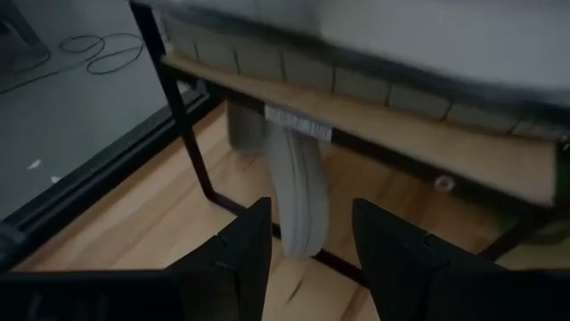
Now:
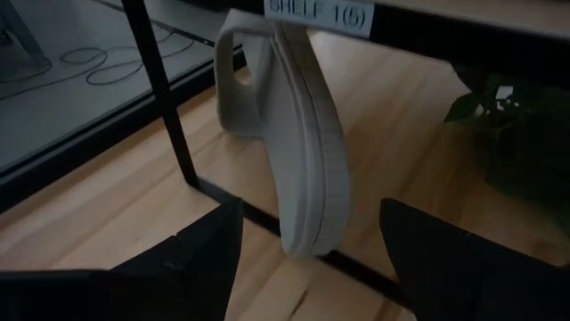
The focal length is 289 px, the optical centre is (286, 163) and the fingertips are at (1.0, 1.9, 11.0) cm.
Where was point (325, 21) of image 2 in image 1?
[303, 130]
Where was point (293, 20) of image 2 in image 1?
[284, 124]
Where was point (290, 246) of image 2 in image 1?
[289, 248]
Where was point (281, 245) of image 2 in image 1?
[282, 247]
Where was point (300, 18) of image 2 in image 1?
[288, 124]
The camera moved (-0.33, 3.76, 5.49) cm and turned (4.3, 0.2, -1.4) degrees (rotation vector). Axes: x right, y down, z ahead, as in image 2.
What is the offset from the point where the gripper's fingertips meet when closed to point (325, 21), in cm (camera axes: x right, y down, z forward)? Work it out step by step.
In image 1: (303, 130)
Lens distortion: small
Corrected for the turn = (303, 130) rotated by (-4.3, -0.2, 1.4) degrees = (302, 152)
Parallax in y = 152 - 21 = 131 px
Pixels from centre = 152 - 163 = -11 px
Depth = (focal length * move down - pixels from centre * move ahead) / parallax = (289 * 3.76 - (-11) * 5.49) / 131 = (1086.64 - (-60.39)) / 131 = 1147.03 / 131 = 8.8 cm
Right of the camera = (x - centre x) * depth / focal length = (325 - 286) * 8.8 / 289 = 1.2 cm
Down from the camera = (y - centre y) * depth / focal length = (21 - 163) * 8.8 / 289 = -4.3 cm
From the fingertips = (right, down, depth) - fingertips = (1.2, -4.3, 8.8) - (1.0, 1.9, 11.0) = (0.2, -6.2, -2.2) cm
Between the fingers? no
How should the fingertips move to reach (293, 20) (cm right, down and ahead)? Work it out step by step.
In image 1: (284, 124)
Lens distortion: small
Corrected for the turn = (284, 124) rotated by (-4.3, -0.2, 1.4) degrees = (284, 146)
Parallax in y = 146 - 20 = 126 px
Pixels from centre = 146 - 163 = -17 px
Depth = (focal length * move down - pixels from centre * move ahead) / parallax = (289 * 3.76 - (-17) * 5.49) / 126 = (1086.64 - (-93.33)) / 126 = 1179.97 / 126 = 9.4 cm
Right of the camera = (x - centre x) * depth / focal length = (293 - 286) * 9.4 / 289 = 0.2 cm
Down from the camera = (y - centre y) * depth / focal length = (20 - 163) * 9.4 / 289 = -4.7 cm
From the fingertips = (right, down, depth) - fingertips = (0.2, -4.7, 9.4) - (1.0, 1.9, 11.0) = (-0.8, -6.6, -1.6) cm
Between the fingers? no
